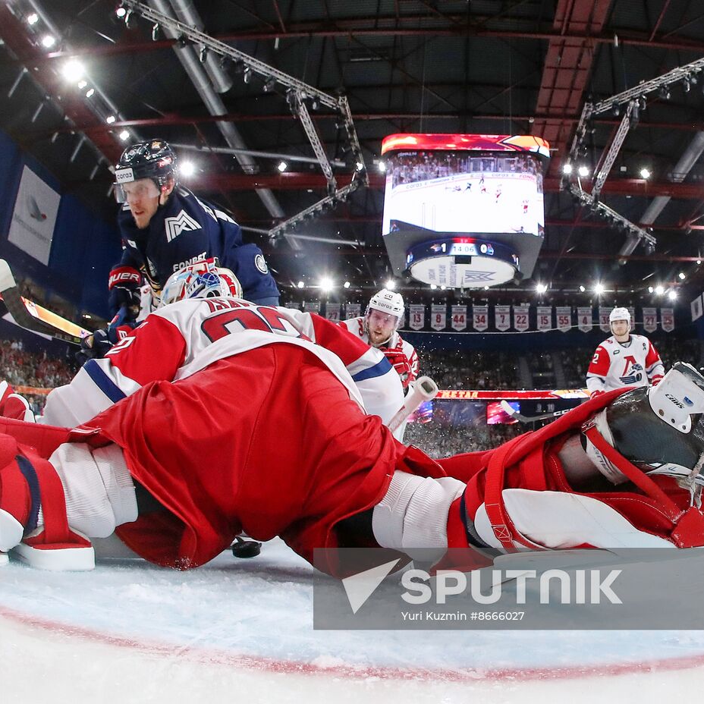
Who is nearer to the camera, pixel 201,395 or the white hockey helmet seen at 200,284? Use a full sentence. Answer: The nearer to the camera, of pixel 201,395 and the white hockey helmet seen at 200,284, is pixel 201,395.
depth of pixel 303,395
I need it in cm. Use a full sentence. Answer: Pixel 303,395 appears at a camera distance of 193.4 cm.
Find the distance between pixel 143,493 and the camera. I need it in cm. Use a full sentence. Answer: The z-distance from the camera to pixel 143,493 is 192.6 cm.
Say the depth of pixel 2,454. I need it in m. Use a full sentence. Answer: Pixel 2,454 is at a depth of 1.776 m.
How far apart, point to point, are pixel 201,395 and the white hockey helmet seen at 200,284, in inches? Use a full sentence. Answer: The distance of pixel 201,395 from the white hockey helmet seen at 200,284 is about 35.8 in.
